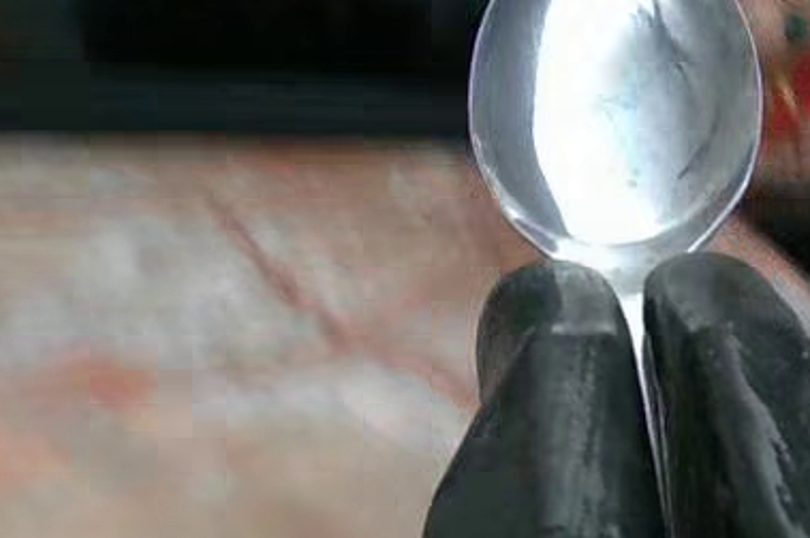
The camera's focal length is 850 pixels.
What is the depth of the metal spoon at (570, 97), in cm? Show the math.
True size ≈ 4.3 cm
Endpoints: (476, 43), (741, 196)
Size in the image = √((741 - 476)² + (196 - 43)²) = 306 px
Distance from the camera = focal length × true size / size in the image = 850 × 4.3 / 306 = 11.9 cm
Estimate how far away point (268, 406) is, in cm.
39.0
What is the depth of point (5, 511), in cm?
31.8
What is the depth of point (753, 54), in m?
0.119
